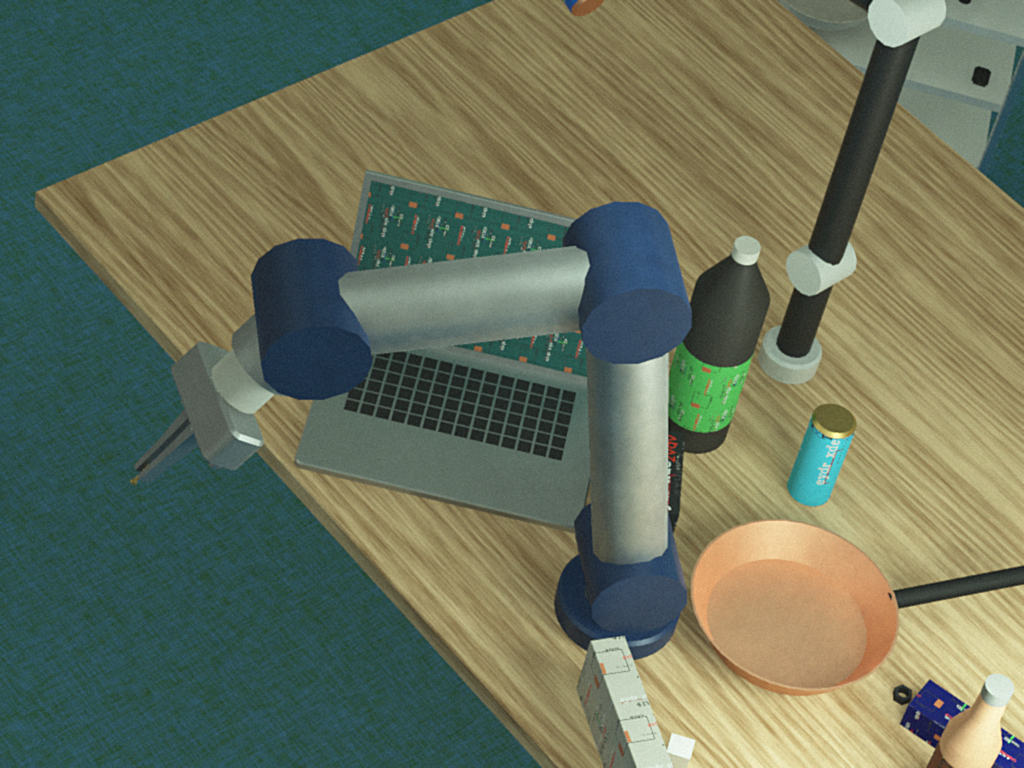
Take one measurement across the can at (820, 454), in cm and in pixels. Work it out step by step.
True size ≈ 5.1 cm
Edge pixels: (800, 447), (842, 462)
Size in the image = √((842 - 800)² + (462 - 447)²) = 45 px
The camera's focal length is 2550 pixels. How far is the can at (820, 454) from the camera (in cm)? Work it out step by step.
Depth = focal length · true size / size in the image = 2550 · 5.1 / 45 = 289.0 cm
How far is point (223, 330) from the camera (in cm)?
306.6
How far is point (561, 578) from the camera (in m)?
2.849
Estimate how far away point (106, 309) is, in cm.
406.8
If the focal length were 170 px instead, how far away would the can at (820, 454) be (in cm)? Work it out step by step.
Depth = focal length · true size / size in the image = 170 · 5.1 / 45 = 19.3 cm
